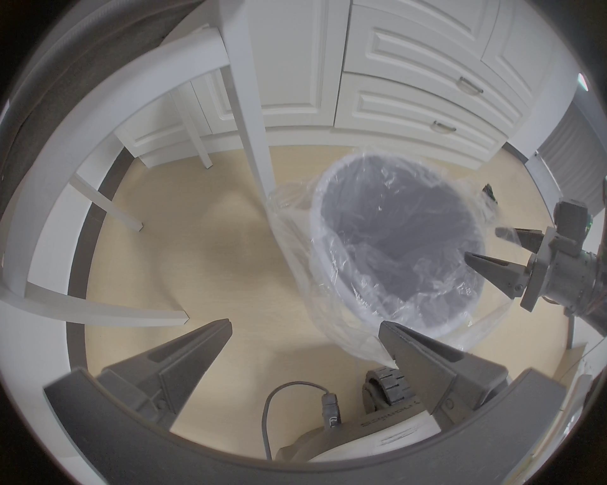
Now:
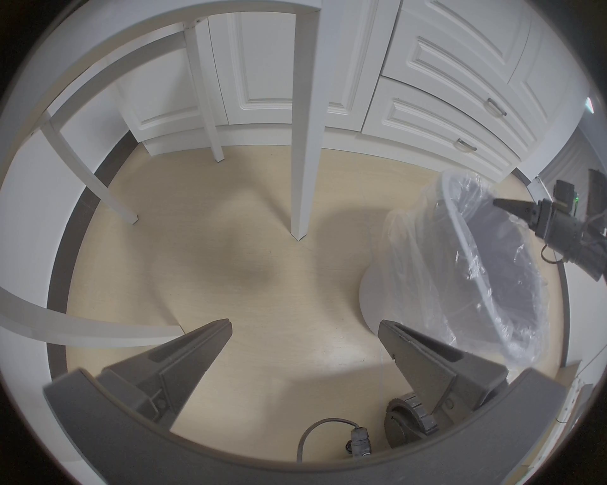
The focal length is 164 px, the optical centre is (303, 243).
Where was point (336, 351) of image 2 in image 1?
[314, 326]
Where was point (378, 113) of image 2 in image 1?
[347, 107]
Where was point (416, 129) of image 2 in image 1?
[388, 117]
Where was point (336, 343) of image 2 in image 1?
[314, 319]
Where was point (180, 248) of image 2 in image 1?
[181, 248]
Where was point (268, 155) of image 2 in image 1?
hidden
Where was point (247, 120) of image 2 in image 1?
[228, 128]
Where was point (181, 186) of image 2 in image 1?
[177, 194]
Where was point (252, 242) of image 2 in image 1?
[239, 237]
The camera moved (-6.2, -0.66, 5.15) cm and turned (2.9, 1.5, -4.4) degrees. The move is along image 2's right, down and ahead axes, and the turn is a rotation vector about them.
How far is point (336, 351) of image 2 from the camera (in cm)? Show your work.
In image 1: (314, 326)
Lens distortion: too large to triangulate
Depth ≈ 27.0 cm
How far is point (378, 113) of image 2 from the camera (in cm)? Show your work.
In image 1: (347, 107)
Lens distortion: too large to triangulate
Depth ≈ 36.0 cm
